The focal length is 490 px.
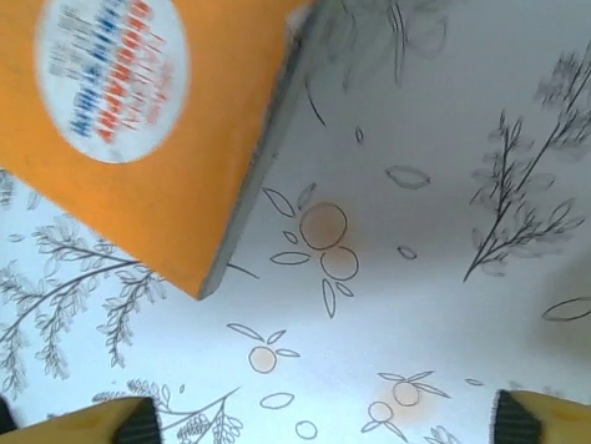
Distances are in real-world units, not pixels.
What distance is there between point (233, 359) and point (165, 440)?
0.138ft

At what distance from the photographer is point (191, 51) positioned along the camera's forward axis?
4.67 inches

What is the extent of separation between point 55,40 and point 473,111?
4.39 inches

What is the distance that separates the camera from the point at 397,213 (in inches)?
4.44

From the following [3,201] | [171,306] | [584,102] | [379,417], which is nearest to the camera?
[584,102]

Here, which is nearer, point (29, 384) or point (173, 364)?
point (173, 364)

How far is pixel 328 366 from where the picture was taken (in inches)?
4.98

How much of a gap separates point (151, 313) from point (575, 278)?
0.12 meters

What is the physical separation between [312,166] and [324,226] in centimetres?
1.5

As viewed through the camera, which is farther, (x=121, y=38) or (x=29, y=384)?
(x=29, y=384)

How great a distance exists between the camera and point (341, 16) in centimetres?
11.1

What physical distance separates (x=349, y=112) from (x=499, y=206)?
0.131ft

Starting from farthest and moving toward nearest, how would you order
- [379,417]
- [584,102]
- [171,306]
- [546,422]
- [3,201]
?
1. [3,201]
2. [171,306]
3. [379,417]
4. [584,102]
5. [546,422]

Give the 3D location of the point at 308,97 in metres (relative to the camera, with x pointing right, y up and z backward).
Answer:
(0.003, 0.030, -0.118)

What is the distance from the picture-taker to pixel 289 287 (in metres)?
0.13

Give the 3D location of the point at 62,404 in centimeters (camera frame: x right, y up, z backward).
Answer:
(-8.2, -6.4, -17.3)

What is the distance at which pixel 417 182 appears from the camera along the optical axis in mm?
110

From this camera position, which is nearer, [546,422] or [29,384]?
[546,422]

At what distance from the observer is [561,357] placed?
0.10m

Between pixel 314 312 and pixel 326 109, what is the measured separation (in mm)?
51

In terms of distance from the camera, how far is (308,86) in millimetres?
117

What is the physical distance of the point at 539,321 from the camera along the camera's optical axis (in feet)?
0.34

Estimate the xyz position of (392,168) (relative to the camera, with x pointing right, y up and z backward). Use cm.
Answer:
(2.2, 1.2, -11.2)
